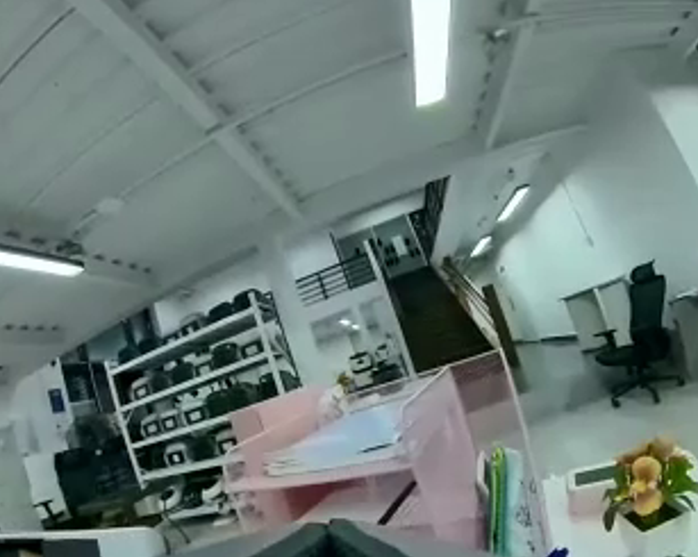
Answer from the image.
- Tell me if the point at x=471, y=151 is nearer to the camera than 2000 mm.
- Nope.
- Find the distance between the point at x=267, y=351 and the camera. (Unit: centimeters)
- I'd estimate 293.1 cm.
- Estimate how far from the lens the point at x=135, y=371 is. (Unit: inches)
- Depth: 138.2 in.
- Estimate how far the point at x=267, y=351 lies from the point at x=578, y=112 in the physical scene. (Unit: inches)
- About 157.0 in apart.
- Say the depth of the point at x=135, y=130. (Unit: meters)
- The camera is 1.978 m from the point at x=135, y=130.
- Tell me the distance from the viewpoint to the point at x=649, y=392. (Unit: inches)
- Around 89.5 in.
